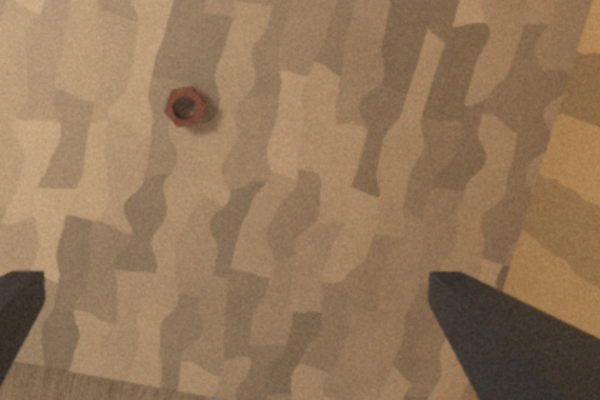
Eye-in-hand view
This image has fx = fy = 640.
Q: Distance the end effector must still advance to come level with pixel [316, 390]?
A: about 0.315 m
Q: So is the nut located at [176, 116] left of the fingers, or right of them?
A: left
Q: How does the arm need to move the fingertips, in the gripper frame, to reach pixel [276, 397]?
A: right by 0.031 m; down by 0.232 m; forward by 0.315 m
Q: How far do I need to slide sideways to line up with pixel [316, 390]?
A: right by 0.062 m
Q: how far forward must the claw go to be level with the nut located at [176, 116]
A: about 0.296 m
